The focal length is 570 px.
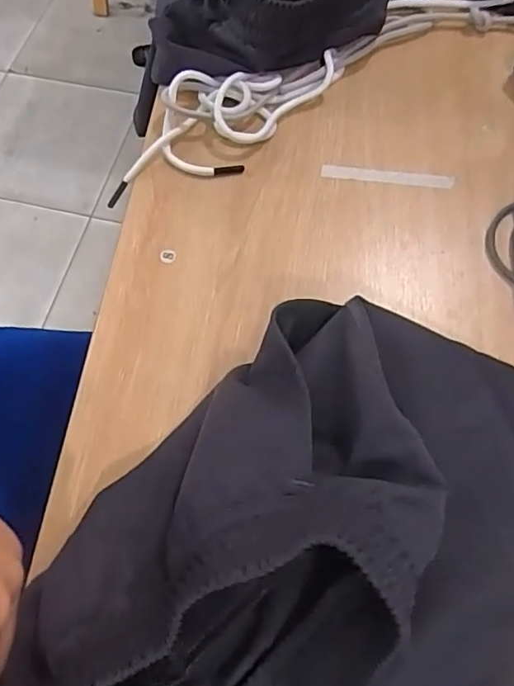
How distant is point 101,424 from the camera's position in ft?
1.173

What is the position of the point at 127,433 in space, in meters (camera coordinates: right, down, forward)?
(-0.084, 0.053, 0.354)

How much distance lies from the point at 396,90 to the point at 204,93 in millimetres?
160

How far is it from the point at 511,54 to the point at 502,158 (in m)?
0.121

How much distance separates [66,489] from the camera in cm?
33.6

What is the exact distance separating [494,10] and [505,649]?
19.55 inches

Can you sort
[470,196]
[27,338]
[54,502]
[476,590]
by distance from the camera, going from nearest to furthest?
[476,590]
[54,502]
[470,196]
[27,338]

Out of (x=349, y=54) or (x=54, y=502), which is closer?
(x=54, y=502)

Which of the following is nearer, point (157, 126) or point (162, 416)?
point (162, 416)

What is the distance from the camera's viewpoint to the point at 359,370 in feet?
1.032

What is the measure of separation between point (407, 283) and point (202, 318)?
0.469 feet

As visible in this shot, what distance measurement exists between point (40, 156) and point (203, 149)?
1119 mm

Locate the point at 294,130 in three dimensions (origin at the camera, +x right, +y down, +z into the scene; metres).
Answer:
(0.026, -0.177, 0.446)

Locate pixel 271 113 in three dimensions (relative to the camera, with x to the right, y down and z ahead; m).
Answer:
(0.008, -0.190, 0.442)

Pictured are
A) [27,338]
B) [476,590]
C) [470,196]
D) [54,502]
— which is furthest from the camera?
[27,338]

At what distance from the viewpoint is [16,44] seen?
4.935 ft

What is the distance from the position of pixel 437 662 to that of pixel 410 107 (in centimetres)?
38.1

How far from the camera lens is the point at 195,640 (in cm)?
29.3

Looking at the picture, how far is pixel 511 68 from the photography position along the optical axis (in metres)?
0.470

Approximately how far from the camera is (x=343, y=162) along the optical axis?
0.435 meters

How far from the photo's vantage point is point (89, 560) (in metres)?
0.303

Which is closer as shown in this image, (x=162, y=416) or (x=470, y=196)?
(x=162, y=416)

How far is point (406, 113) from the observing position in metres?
0.452
